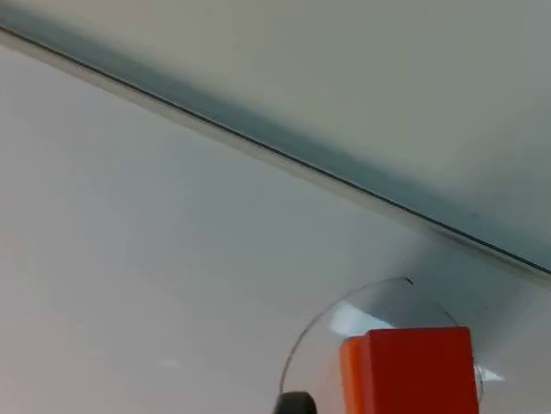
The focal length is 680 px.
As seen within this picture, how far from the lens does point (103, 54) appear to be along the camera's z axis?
47.8 cm

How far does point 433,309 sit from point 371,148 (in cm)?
11.3

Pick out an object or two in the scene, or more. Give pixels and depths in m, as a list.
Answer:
- red cube (420, 378): 0.326 m
- orange cube (351, 383): 0.382 m

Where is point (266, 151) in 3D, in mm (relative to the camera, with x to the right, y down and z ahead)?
(-6, -36, 451)

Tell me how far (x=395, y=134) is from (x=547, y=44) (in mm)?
122

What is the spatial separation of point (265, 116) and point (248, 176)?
0.044 metres

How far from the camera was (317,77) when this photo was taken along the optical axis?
1.535 feet

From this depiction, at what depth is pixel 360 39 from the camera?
1.554ft

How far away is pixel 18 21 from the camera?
1.596 feet

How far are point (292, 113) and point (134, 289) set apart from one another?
0.506 ft

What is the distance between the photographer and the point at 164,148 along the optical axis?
455 millimetres

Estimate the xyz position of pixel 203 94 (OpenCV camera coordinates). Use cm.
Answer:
(-4.8, -7.5, 46.8)

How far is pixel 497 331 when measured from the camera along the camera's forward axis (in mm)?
418

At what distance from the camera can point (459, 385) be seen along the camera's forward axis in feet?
1.068

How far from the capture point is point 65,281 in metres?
0.436
